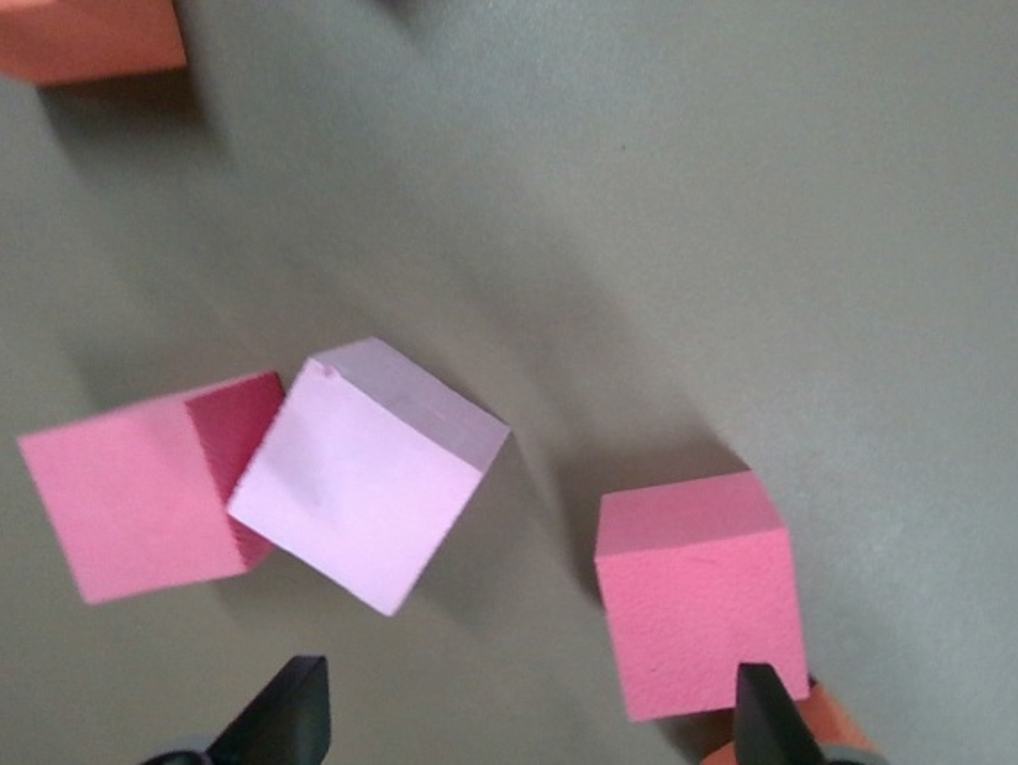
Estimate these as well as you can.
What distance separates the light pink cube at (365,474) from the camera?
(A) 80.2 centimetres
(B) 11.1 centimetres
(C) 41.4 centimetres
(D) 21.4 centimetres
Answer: D
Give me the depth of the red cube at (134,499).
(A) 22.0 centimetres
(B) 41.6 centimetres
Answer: A
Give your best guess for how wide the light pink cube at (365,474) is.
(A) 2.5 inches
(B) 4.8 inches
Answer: A
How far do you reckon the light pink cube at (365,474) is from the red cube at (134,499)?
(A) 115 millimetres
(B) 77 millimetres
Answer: B
